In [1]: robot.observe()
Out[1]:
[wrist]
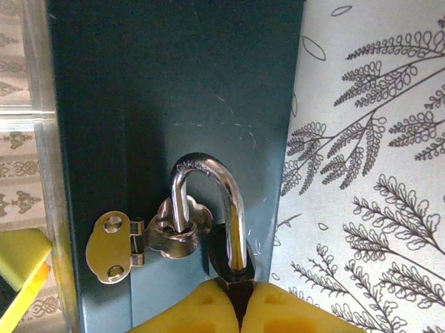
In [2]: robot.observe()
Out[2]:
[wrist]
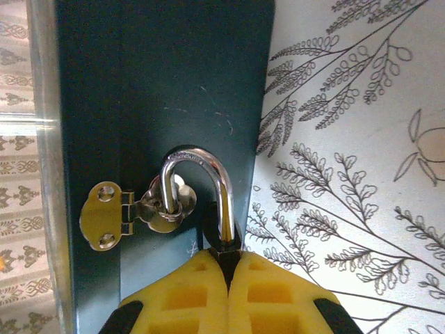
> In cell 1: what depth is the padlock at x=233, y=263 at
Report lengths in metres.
0.086 metres.
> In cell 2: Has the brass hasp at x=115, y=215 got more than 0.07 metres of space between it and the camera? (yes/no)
Yes.
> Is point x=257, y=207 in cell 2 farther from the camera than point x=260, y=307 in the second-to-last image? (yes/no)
Yes.
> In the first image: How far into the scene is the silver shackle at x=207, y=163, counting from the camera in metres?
0.081 metres.
